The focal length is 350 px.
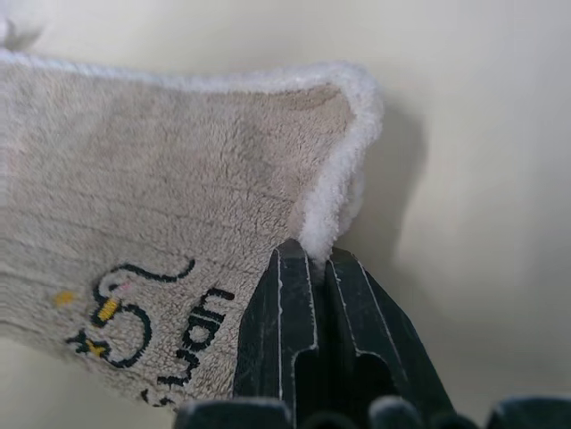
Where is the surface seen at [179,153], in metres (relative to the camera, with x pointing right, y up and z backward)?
(-0.034, 0.020, -0.117)

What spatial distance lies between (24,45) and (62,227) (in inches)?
5.38

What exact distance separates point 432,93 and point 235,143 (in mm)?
69

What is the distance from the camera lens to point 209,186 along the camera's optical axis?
11.0 centimetres

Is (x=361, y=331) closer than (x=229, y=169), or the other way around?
(x=361, y=331)

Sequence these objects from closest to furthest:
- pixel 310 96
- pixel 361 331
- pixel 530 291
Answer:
pixel 361 331 → pixel 530 291 → pixel 310 96

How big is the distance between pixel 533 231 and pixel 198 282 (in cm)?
9.5

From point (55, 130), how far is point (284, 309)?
0.428 feet

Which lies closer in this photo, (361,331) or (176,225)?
(361,331)

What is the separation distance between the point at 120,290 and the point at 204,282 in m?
0.03

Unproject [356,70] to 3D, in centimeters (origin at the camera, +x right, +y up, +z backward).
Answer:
(2.3, 4.4, -10.7)

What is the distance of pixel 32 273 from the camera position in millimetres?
109

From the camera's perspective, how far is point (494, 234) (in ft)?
0.33

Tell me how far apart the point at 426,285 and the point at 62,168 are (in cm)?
12.8

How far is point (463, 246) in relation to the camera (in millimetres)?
100

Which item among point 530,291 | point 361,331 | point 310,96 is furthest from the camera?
point 310,96

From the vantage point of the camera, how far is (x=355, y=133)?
3.79 inches

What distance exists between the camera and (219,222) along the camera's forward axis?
4.13 inches

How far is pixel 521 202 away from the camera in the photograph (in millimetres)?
103

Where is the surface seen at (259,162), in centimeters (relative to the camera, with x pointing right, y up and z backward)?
(-0.7, 1.6, -11.1)

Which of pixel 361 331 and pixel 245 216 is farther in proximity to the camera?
pixel 245 216

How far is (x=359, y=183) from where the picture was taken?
4.06 inches

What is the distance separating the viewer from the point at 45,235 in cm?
11.4
